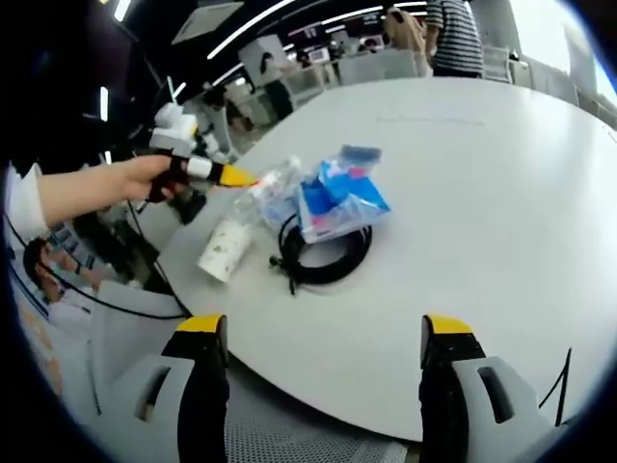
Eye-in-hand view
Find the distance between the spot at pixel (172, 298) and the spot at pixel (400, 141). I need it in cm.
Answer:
Looks like 54.6 centimetres.
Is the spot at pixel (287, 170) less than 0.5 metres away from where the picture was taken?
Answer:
Yes.
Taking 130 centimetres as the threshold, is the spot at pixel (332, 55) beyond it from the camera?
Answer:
Yes.
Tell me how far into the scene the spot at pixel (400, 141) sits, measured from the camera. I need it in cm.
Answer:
The camera is 36.6 centimetres from the spot at pixel (400, 141).
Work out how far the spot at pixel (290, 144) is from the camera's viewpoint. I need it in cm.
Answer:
That's 55.1 centimetres.
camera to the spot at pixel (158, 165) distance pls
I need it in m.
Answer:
Somewhere near 0.211 metres.
